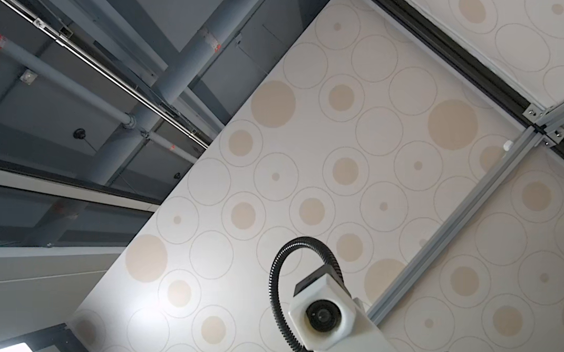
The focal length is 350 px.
### Estimate depth: pixel (x=428, y=157).
Maybe 76.4 cm.

### Need to know the nearer one: pixel (x=431, y=271) or pixel (x=7, y=79).
pixel (x=431, y=271)

### I want to know how far pixel (x=557, y=229) is from the camera.
Roughly 69.2 cm.

### distance from pixel (x=379, y=307) to pixel (x=7, y=79)?
Just about 276.9 cm.

### Camera-to-pixel (x=379, y=307) range?
It's about 70.2 cm away.

### If you stretched a string from pixel (x=431, y=271) straight to pixel (x=16, y=169), how long would it be?
Estimated: 205.6 cm.

### depth from camera for pixel (x=351, y=331)
Close to 20.3 cm.

